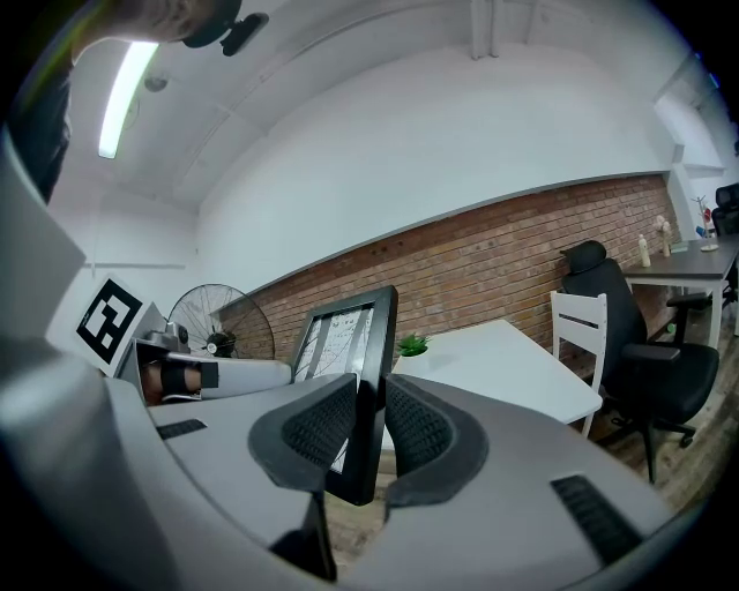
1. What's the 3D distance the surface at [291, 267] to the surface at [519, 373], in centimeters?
143.1cm
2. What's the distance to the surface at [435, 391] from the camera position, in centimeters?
8.1cm
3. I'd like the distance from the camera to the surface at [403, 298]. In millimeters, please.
1127mm
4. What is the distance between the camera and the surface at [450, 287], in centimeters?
102.0cm
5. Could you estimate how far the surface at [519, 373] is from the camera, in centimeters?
40.2cm
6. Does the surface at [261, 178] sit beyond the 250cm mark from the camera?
No
